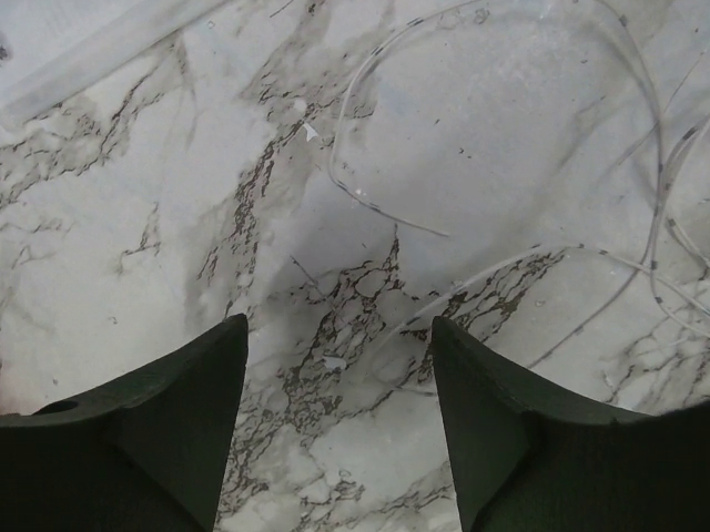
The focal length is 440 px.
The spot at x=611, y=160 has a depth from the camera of 141 millimeters.
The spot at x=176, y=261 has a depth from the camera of 168 millimeters.
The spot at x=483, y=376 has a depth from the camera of 91 millimeters.
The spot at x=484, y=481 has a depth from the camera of 87 millimeters.
